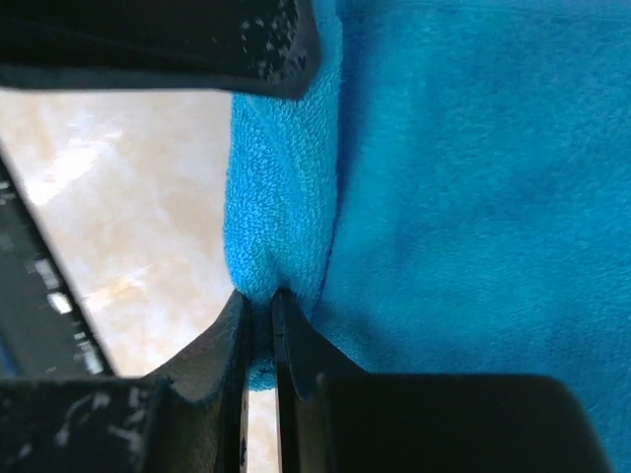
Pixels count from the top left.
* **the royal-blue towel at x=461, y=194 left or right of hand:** Right
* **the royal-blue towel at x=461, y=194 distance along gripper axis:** 0.6 cm
